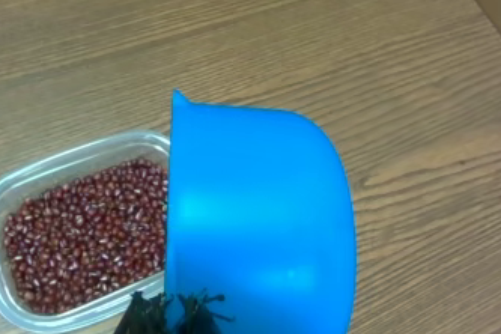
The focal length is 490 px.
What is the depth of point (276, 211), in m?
0.10
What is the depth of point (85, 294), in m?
0.34
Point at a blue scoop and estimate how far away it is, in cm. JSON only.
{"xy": [261, 202], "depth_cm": 9.7}
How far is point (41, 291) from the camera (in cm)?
34.0
